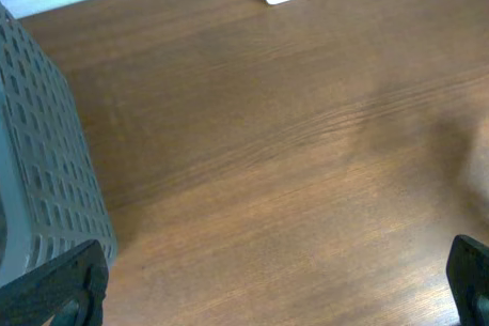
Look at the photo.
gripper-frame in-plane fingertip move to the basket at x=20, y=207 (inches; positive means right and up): (-7.6, -3.6)
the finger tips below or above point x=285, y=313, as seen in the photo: above
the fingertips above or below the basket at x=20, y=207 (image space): below
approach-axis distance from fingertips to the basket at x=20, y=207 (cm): 13.6
